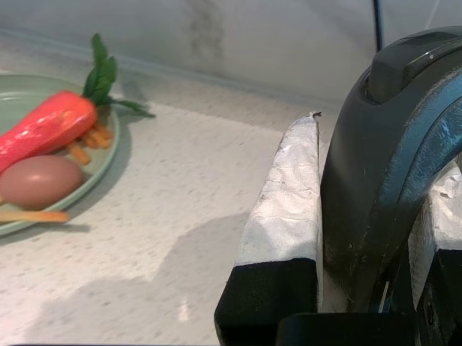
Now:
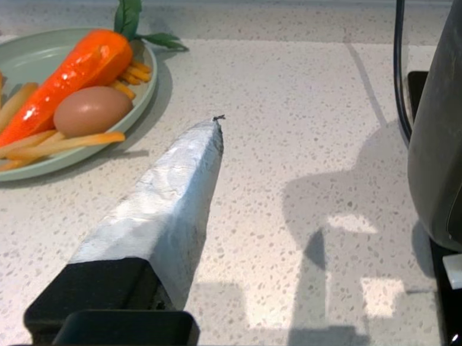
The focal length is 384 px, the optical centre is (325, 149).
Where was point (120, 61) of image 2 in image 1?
[81, 126]
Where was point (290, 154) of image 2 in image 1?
[231, 254]
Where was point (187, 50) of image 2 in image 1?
[154, 117]
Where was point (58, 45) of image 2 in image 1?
[22, 89]
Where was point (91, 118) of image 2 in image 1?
[37, 189]
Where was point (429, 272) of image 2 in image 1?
out of view
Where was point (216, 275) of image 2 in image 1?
out of view
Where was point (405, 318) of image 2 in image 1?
out of view
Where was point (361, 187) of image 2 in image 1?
hidden
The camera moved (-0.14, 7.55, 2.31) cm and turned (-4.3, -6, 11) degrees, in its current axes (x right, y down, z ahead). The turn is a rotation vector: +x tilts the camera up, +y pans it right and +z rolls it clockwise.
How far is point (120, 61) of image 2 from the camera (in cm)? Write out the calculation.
In image 1: (81, 126)
Lens distortion: small
With the camera's turn undone = (81, 126) rotated by (4.3, 6, -11) degrees = (131, 140)
Disparity in y = 140 - 61 = 79 px
Pixels from centre = 140 - 149 = -9 px
Depth = (focal length * move down - pixels from centre * move ahead) / disparity = (384 * 7.55 - (-9) * 2.31) / 79 = (2899.2 - (-20.79)) / 79 = 2919.99 / 79 = 37.0 cm
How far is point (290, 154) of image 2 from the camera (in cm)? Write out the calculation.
In image 1: (231, 254)
Lens distortion: small
With the camera's turn undone = (231, 254) rotated by (4.3, 6, -11) degrees = (292, 234)
Disparity in y = 234 - 154 = 80 px
Pixels from centre = 234 - 149 = 85 px
Depth = (focal length * move down - pixels from centre * move ahead) / disparity = (384 * 7.55 - 85 * 2.31) / 80 = (2899.2 - 196.35) / 80 = 2702.85 / 80 = 33.8 cm
